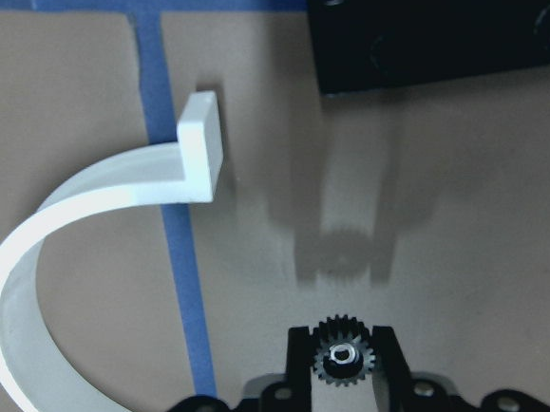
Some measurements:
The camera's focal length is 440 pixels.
The gripper tips — how far from the bearing gear at (340, 358) (cm)? Answer: 0.5
